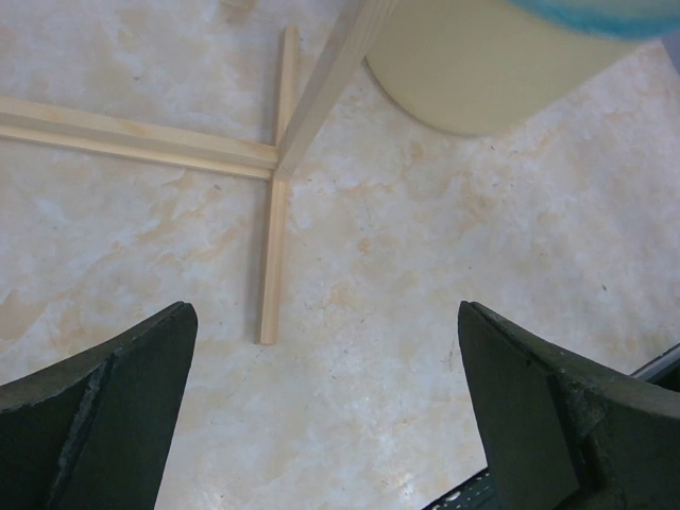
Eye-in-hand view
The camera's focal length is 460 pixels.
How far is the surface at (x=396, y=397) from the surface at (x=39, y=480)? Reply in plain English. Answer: Roughly 32.4 centimeters in a straight line.
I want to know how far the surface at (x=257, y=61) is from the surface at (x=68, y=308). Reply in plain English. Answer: Around 25.5 centimeters, point to point.
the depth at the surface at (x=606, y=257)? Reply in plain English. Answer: I'd estimate 48.2 centimeters.
